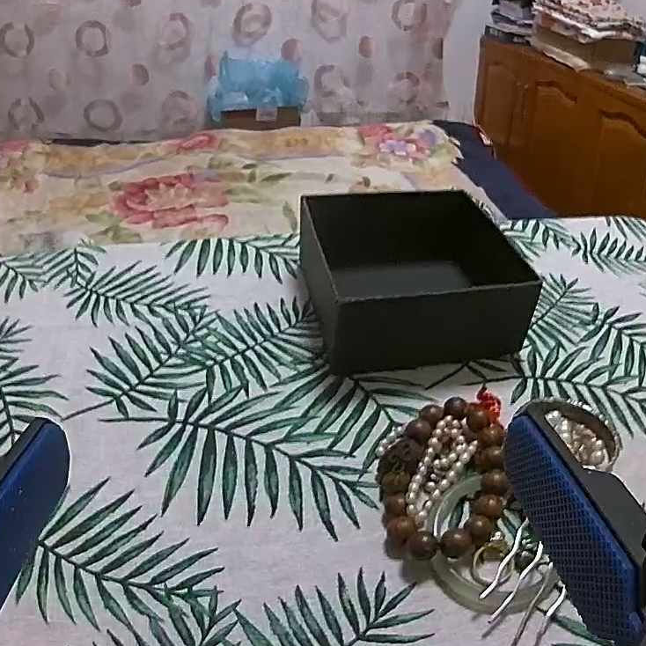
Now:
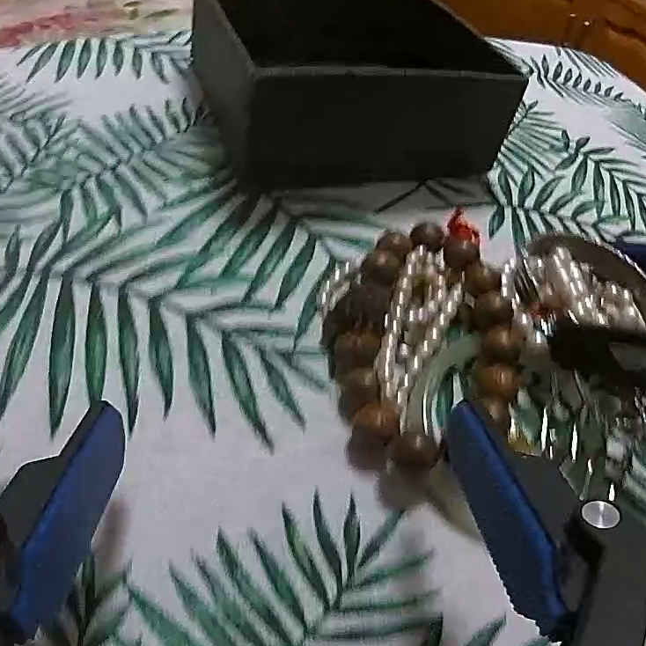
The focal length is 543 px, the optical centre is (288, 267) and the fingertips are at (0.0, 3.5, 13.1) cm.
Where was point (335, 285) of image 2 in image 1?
[389, 441]
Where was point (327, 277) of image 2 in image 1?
[386, 435]
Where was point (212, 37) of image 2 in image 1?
[310, 260]
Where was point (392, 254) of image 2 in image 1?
[427, 422]
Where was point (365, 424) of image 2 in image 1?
[393, 529]
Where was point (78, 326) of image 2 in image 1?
[218, 460]
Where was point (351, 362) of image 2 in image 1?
[390, 490]
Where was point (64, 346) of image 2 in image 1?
[209, 472]
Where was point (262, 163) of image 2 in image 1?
[346, 356]
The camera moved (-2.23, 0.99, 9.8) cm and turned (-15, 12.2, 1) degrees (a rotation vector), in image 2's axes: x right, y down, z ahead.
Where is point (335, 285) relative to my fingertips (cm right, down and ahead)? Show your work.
Same point in image 1: (389, 441)
Lens distortion: too large to triangulate
Estimated depth ≈ 19.1 cm
Right of the camera = (x - centre x) × depth / focal length = (335 - 288) × 19.1 / 543 = 1.7 cm
Down from the camera = (y - centre y) × depth / focal length = (285 - 267) × 19.1 / 543 = 0.6 cm
From the fingertips = (right, down, depth) - fingertips = (1.7, 0.6, 19.1) - (0.0, 3.5, 13.1) = (1.7, -2.9, 6.0) cm
Is that point where the fingertips would close? no
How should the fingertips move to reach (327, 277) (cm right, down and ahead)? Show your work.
Same point in image 1: (386, 435)
Lens distortion: too large to triangulate
Estimated depth ≈ 19.5 cm
Right of the camera = (x - centre x) × depth / focal length = (327 - 288) × 19.5 / 543 = 1.4 cm
Down from the camera = (y - centre y) × depth / focal length = (277 - 267) × 19.5 / 543 = 0.4 cm
From the fingertips = (right, down, depth) - fingertips = (1.4, 0.4, 19.5) - (0.0, 3.5, 13.1) = (1.4, -3.1, 6.4) cm
Is that point where the fingertips would close? no
